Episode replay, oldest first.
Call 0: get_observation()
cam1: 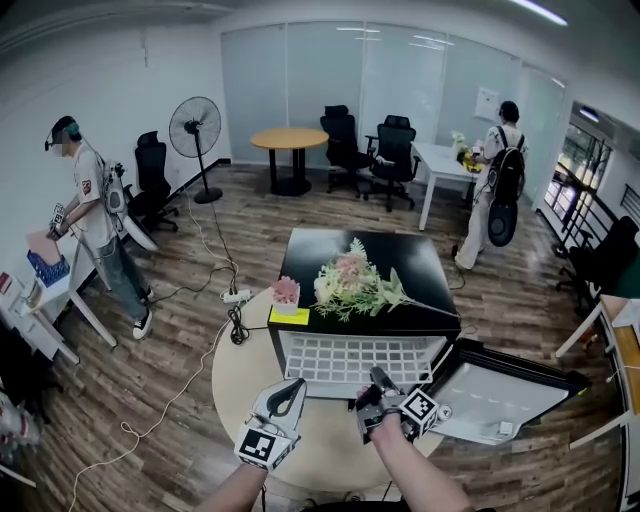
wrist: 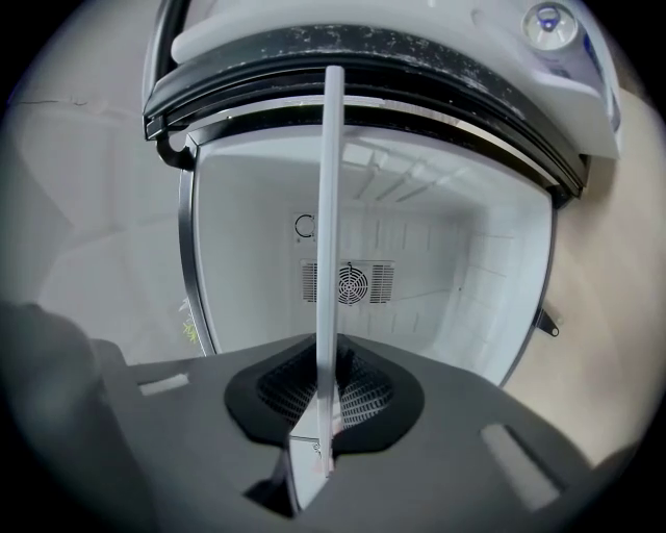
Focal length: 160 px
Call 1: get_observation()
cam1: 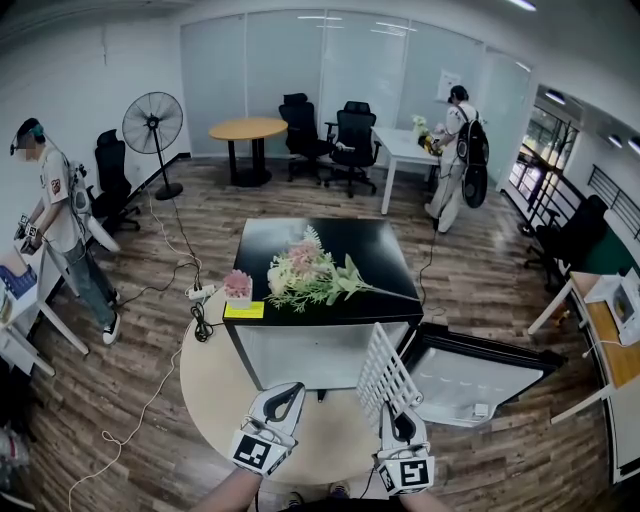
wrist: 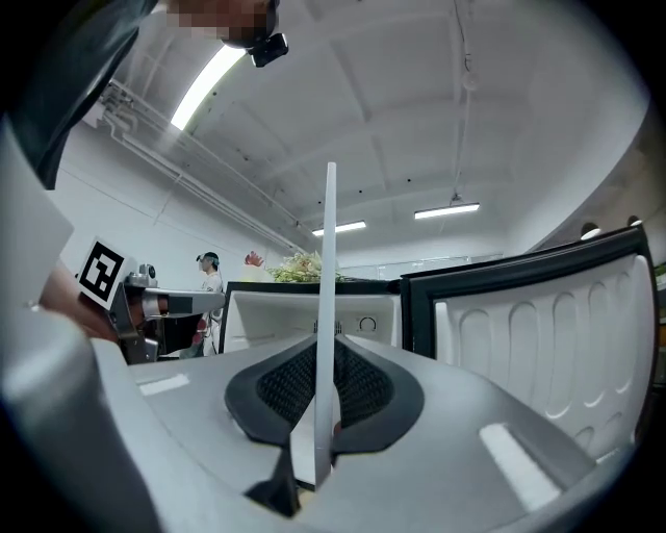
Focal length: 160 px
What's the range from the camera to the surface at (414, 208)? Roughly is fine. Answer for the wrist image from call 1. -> 147 inches
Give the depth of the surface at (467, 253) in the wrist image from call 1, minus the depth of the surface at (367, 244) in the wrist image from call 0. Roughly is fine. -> 124 inches
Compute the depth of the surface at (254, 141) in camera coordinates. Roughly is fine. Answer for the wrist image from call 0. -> 4 inches
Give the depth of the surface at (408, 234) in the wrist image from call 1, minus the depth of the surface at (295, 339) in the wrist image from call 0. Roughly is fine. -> 165 inches
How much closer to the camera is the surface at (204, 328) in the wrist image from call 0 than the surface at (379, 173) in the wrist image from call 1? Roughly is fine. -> 113 inches
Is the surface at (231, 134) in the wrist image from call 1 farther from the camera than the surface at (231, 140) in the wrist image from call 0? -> yes
